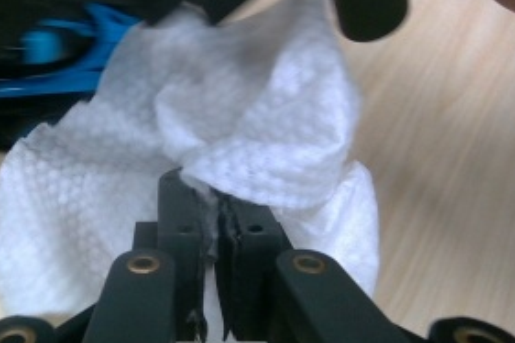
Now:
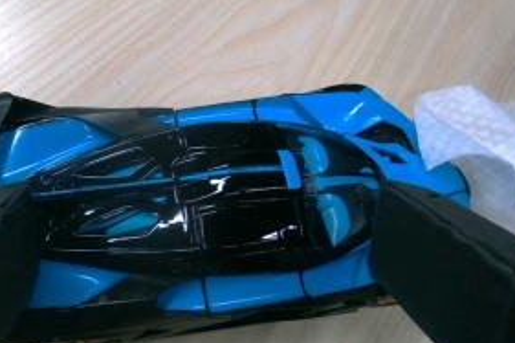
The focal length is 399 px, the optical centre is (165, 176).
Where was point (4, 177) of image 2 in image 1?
out of view
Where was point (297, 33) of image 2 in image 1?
out of view
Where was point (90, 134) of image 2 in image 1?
out of view
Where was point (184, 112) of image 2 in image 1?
out of view
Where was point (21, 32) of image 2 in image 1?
out of view
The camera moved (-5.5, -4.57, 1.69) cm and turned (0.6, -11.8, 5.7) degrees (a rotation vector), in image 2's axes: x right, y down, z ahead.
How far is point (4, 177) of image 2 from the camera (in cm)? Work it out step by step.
Same point in image 1: out of view, so can't triangulate
Estimated depth: about 9.5 cm
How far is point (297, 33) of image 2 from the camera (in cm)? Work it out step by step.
Same point in image 1: out of view, so can't triangulate
Estimated depth: about 17.6 cm
